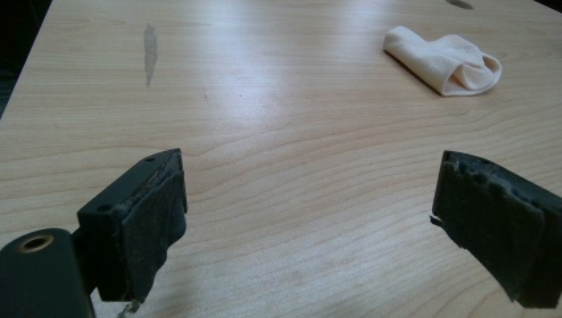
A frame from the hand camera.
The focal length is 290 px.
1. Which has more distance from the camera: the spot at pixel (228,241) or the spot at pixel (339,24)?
spot at pixel (339,24)
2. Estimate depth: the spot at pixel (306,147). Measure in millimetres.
172
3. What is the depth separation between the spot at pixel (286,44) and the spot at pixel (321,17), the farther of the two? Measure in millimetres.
58
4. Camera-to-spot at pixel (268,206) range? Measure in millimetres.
139
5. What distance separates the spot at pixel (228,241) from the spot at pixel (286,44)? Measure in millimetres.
197
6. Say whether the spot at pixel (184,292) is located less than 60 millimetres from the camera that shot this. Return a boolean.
false
